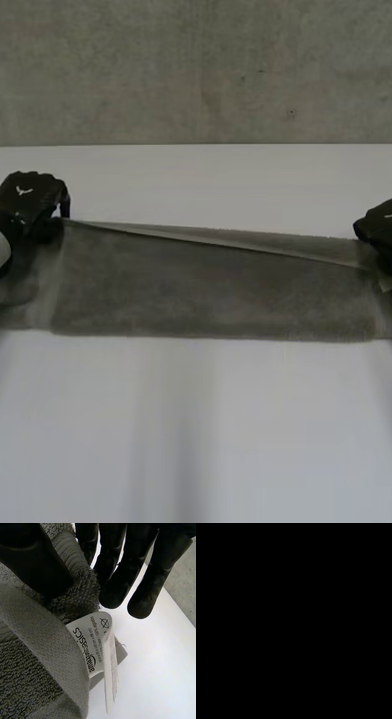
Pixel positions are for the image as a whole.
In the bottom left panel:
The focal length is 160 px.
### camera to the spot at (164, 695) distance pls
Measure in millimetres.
315 millimetres.

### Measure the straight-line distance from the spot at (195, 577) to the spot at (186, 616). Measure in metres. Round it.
0.12 metres.

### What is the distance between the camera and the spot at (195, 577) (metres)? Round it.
0.47 metres.

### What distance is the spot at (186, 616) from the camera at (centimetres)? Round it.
51 centimetres.

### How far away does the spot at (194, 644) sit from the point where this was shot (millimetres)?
453 millimetres.

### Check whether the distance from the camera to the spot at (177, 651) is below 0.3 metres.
No.

